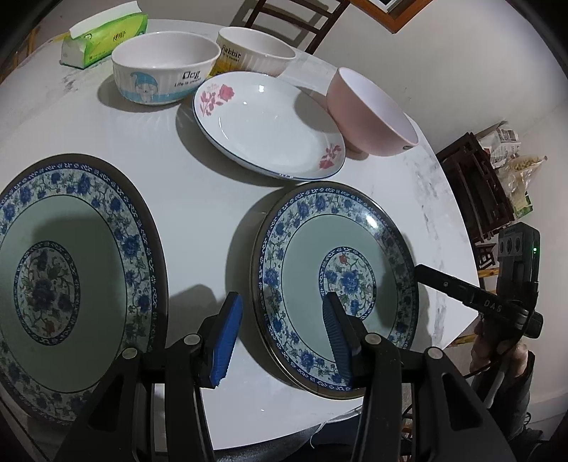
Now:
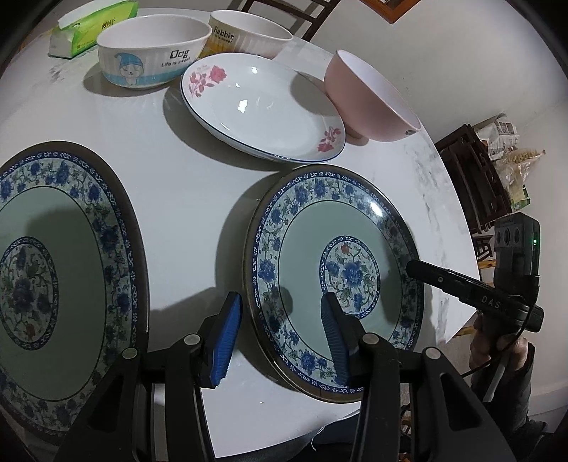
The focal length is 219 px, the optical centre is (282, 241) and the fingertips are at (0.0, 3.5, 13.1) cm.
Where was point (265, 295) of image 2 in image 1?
[269, 299]
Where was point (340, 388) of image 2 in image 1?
[336, 386]
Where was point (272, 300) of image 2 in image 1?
[276, 304]
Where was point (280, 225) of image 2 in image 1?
[283, 237]
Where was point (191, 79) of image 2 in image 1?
[202, 98]
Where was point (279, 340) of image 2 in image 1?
[281, 339]
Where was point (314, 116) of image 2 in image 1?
[316, 133]
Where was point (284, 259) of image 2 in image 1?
[287, 267]
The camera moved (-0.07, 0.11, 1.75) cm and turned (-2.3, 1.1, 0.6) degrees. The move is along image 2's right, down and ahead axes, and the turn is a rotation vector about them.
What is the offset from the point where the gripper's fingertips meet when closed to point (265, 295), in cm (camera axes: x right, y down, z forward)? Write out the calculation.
In image 1: (269, 299)
Lens distortion: small
Corrected for the turn = (269, 299) rotated by (2.3, -1.1, -0.6) degrees = (265, 290)
Parallax in y = 290 - 295 = -5 px, too small to triangulate
Estimated depth ≈ 12.5 cm
Right of the camera = (x - centre x) * depth / focal length = (265 - 282) * 12.5 / 219 = -1.0 cm
Down from the camera = (y - centre y) * depth / focal length = (295 - 241) * 12.5 / 219 = 3.1 cm
Offset = (right, down, depth) - fingertips = (-1.0, 3.1, 12.5) - (0.0, 3.5, 13.1) = (-1.0, -0.4, -0.6) cm
Between the fingers? yes
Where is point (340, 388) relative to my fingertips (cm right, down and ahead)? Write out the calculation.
In image 1: (336, 386)
Lens distortion: too large to triangulate
Estimated depth ≈ 12.4 cm
Right of the camera ≈ 4.0 cm
Down from the camera ≈ 10.2 cm
Offset = (right, down, depth) - fingertips = (4.0, 10.2, 12.4) - (0.0, 3.5, 13.1) = (4.0, 6.7, -0.7) cm
Between the fingers? no
